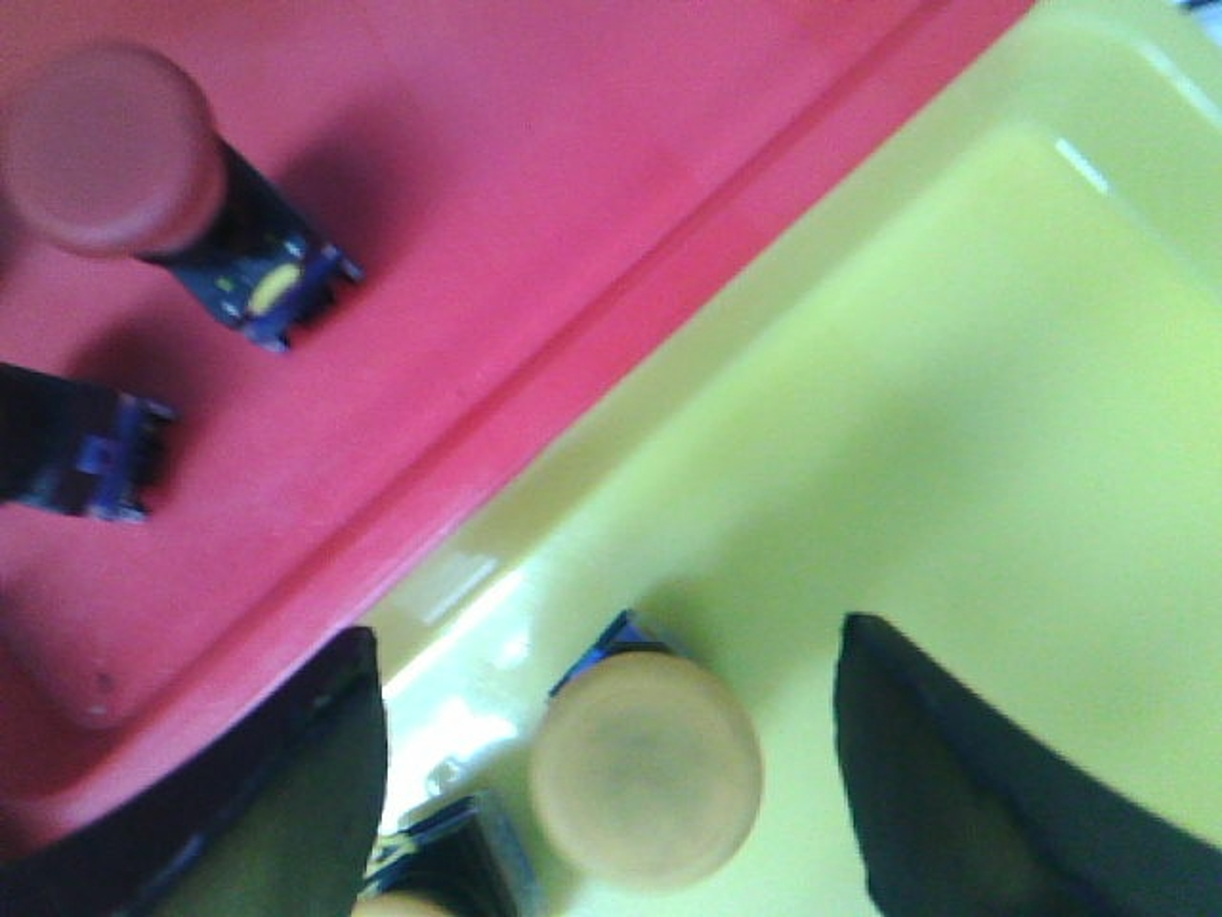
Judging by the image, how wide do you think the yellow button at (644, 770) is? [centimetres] 3.8 centimetres
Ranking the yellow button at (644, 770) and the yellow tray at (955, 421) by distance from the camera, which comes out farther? The yellow tray
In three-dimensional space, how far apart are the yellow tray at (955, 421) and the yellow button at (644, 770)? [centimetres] 12.4 centimetres
